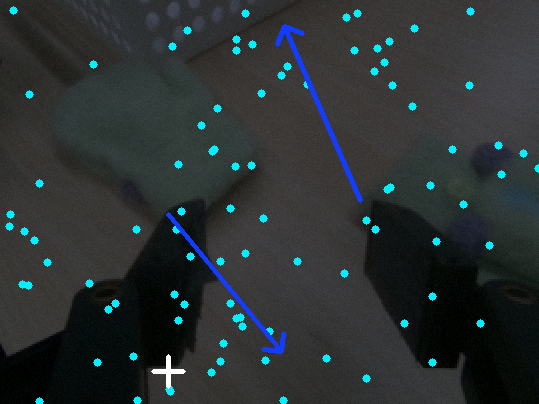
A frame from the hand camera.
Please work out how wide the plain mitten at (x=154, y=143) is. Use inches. 2.8
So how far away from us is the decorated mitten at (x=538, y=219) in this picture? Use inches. 5.5
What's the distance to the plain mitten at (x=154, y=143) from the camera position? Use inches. 7.0
